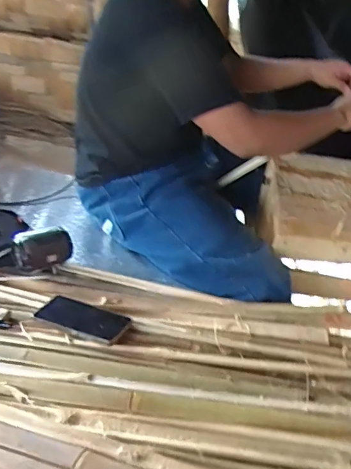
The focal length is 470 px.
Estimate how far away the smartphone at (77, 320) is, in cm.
84.8
